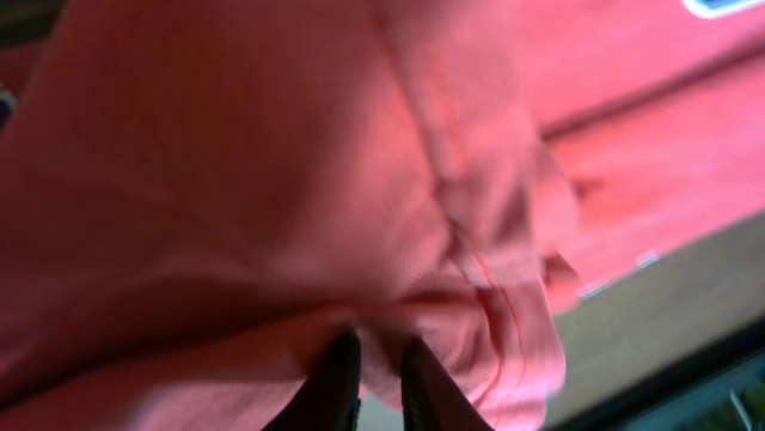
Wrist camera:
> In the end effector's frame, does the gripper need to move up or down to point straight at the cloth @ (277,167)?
up
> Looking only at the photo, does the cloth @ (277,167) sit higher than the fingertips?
yes
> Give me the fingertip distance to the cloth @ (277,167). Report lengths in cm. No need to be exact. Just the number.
5
